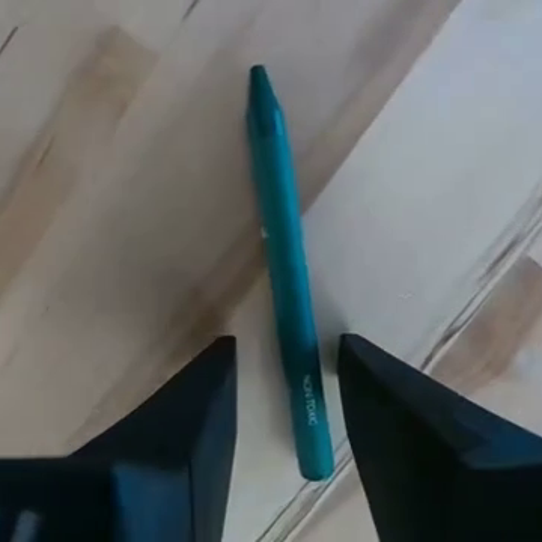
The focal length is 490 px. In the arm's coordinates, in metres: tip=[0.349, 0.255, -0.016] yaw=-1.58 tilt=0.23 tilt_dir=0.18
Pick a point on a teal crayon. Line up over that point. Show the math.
Teal crayon: at (282, 258)
Where the gripper would land: (295, 354)
Offset right in the image ≈ -0.003 m
Offset up in the image ≈ 0.023 m
Image right, in the arm's axes = (cos(yaw), sin(yaw)) = (cos(-1.58), sin(-1.58)) = (-0.009, -1.000)
Image up, in the arm's axes = (-sin(yaw), cos(yaw)) = (1.000, -0.009)
Move = offset right * image right + offset up * image up = -0.003 * (-0.009, -1.000) + 0.023 * (1.000, -0.009) = (0.023, 0.003) m
New position = tip + move = (0.349, 0.255) + (0.023, 0.003) = (0.372, 0.258) m
Distance to move = sqrt(0.023^2 + 0.003^2) = 0.023 m
Already lined up (within 0.02 m)? 0.023 >= 0.02, so no
